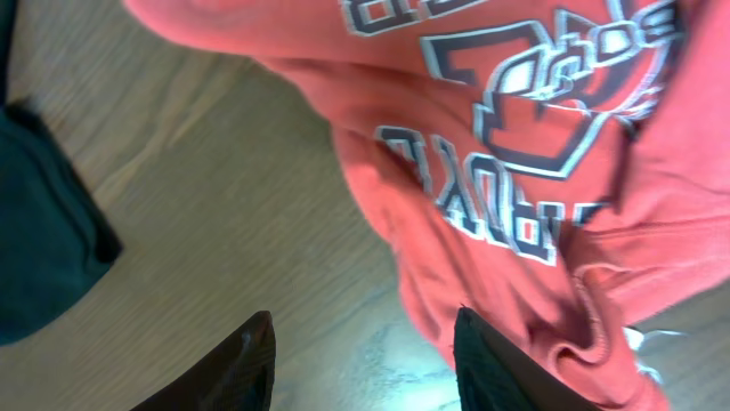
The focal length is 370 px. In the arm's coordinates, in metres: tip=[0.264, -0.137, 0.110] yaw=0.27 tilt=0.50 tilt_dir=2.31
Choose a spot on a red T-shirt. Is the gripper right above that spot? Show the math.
Red T-shirt: pixel (513, 171)
Spot straight below the gripper: (407, 274)
Offset right in the image ≈ 0.051 m
Offset up in the image ≈ 0.051 m
Image right, in the arm's axes = (cos(yaw), sin(yaw)) = (cos(0.27), sin(0.27)) = (0.964, 0.267)
Image up, in the arm's axes = (-sin(yaw), cos(yaw)) = (-0.267, 0.964)
Move = offset right · image right + offset up · image up = 0.051 · (0.964, 0.267) + 0.051 · (-0.267, 0.964) = (0.036, 0.063) m
Goal = tip + move = (0.264, -0.137) + (0.036, 0.063) = (0.300, -0.074) m
Distance to move = √(0.036² + 0.063²) = 0.073 m
Lined up (within 0.02 m)? 0.073 ≥ 0.02, so no
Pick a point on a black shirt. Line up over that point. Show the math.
Black shirt: pixel (34, 230)
Spot straight below the gripper: (407, 274)
Offset right in the image ≈ -0.291 m
Offset up in the image ≈ 0.016 m
Image right, in the arm's axes = (cos(yaw), sin(yaw)) = (cos(0.27), sin(0.27)) = (0.964, 0.267)
Image up, in the arm's axes = (-sin(yaw), cos(yaw)) = (-0.267, 0.964)
Move = offset right · image right + offset up · image up = -0.291 · (0.964, 0.267) + 0.016 · (-0.267, 0.964) = (-0.285, -0.062) m
Goal = tip + move = (0.264, -0.137) + (-0.285, -0.062) = (-0.021, -0.199) m
Distance to move = √((-0.285)² + (-0.062)²) = 0.292 m
Lined up before the move (within 0.02 m)? 0.292 ≥ 0.02, so no
